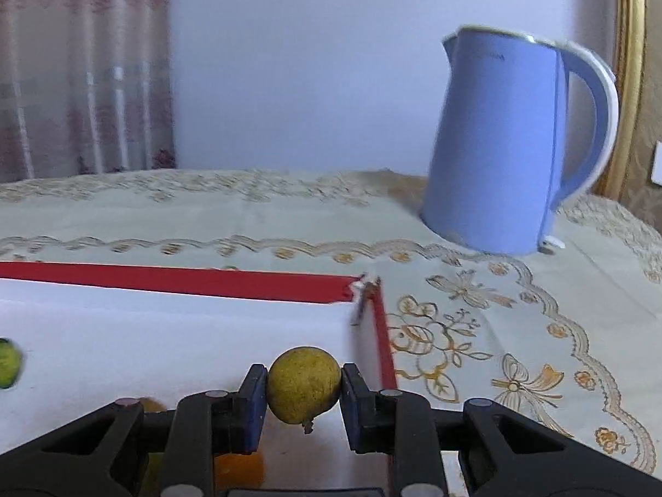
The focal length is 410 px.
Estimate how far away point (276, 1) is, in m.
0.907
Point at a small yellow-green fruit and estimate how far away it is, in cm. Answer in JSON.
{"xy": [304, 391], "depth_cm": 12.5}
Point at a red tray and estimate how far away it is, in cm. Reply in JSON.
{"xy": [164, 279], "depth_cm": 26.2}
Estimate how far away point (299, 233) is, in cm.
39.9
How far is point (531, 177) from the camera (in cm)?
35.1
